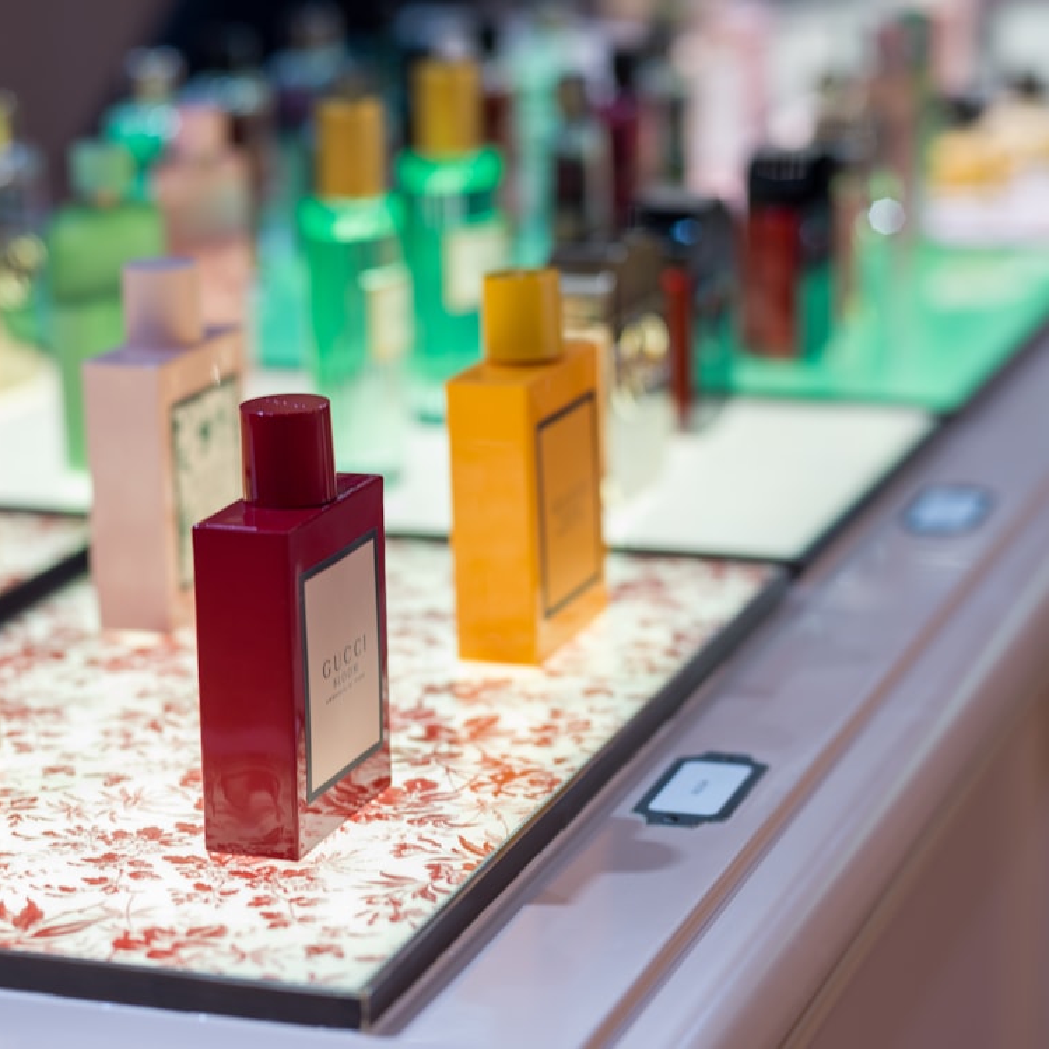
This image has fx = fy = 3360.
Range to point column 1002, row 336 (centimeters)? 155.6
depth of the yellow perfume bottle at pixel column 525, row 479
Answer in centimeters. 108.9
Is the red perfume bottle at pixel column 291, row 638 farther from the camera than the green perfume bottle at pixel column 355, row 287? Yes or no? no
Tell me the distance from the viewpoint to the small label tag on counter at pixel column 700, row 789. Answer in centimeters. 103.6
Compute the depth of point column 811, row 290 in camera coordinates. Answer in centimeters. 149.8
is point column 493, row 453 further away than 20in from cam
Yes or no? yes
